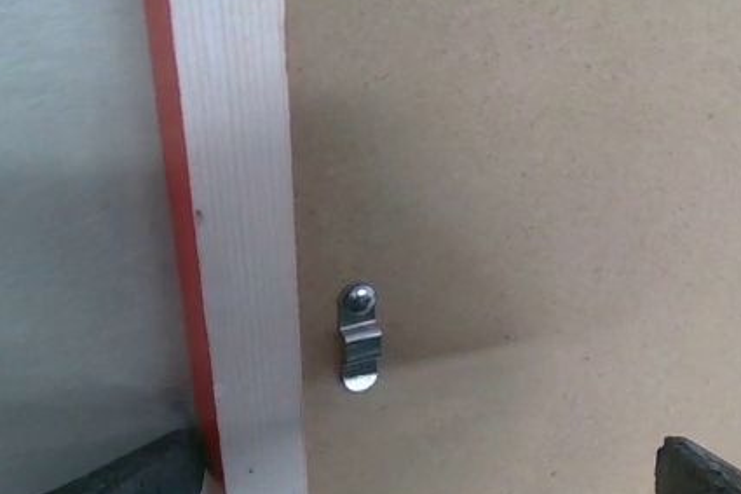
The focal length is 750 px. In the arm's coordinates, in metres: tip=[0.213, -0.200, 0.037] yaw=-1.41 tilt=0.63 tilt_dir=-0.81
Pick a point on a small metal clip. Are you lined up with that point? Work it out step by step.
Small metal clip: at (358, 297)
Spot straight below the gripper: (377, 390)
Gap right in the picture ≈ -0.003 m
Gap up in the picture ≈ 0.024 m
Picture right, in the arm's axes = (cos(yaw), sin(yaw)) = (cos(-1.41), sin(-1.41)) = (0.160, -0.987)
Picture up, in the arm's axes = (-sin(yaw), cos(yaw)) = (0.987, 0.160)
Move = gap right × picture right + gap up × picture up = -0.003 × (0.160, -0.987) + 0.024 × (0.987, 0.160) = (0.023, 0.007) m
Goal = tip + move = (0.213, -0.200) + (0.023, 0.007) = (0.236, -0.193) m
Length of the move = √(0.023² + 0.007²) = 0.024 m
Lined up (within 0.02 m)? 0.024 ≥ 0.02, so no
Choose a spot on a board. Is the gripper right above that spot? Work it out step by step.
Board: at (738, 154)
Spot straight below the gripper: (377, 390)
Gap right in the picture ≈ 0.101 m
Gap up in the picture ≈ 0.039 m
Picture right, in the arm's axes = (cos(yaw), sin(yaw)) = (cos(-1.41), sin(-1.41)) = (0.160, -0.987)
Picture up, in the arm's axes = (-sin(yaw), cos(yaw)) = (0.987, 0.160)
Move = gap right × picture right + gap up × picture up = 0.101 × (0.160, -0.987) + 0.039 × (0.987, 0.160) = (0.055, -0.093) m
Goal = tip + move = (0.213, -0.200) + (0.055, -0.093) = (0.268, -0.293) m
Length of the move = √(0.055² + (-0.093)²) = 0.108 m
Lined up (within 0.02 m)? 0.108 ≥ 0.02, so no
